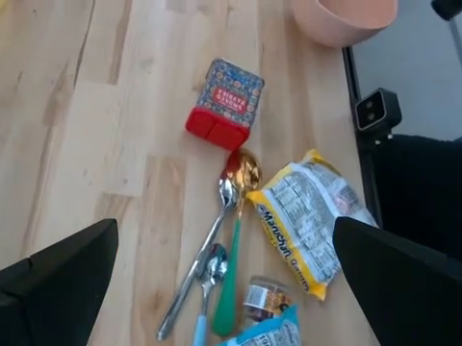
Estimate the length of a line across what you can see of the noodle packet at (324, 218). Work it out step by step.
Physical size ≈ 10.4 cm
Opposite edges: (279, 251), (356, 195)
Size in the image = √((356 - 279)² + (251 - 195)²) = 95 px
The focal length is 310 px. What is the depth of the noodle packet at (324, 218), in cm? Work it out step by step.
Depth = focal length · physical size / size in the image = 310 · 10.4 / 95 = 33.9 cm
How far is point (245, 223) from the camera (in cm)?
33.6
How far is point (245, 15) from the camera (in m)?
0.449
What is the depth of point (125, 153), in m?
0.330
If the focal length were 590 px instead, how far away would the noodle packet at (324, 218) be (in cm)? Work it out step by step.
Depth = focal length · physical size / size in the image = 590 · 10.4 / 95 = 64.6 cm
